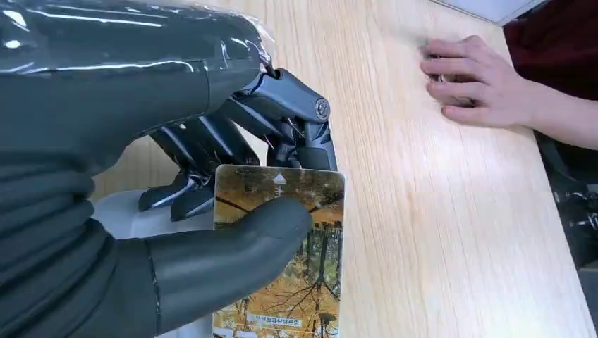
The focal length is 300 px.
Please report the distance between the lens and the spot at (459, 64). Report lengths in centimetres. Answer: Its depth is about 36.9cm.
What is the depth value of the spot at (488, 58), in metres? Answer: Estimated at 0.371m.
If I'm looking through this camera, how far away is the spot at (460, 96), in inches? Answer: Estimated at 14.6in.
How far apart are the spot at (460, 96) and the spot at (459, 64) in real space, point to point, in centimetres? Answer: It's about 3.9cm.
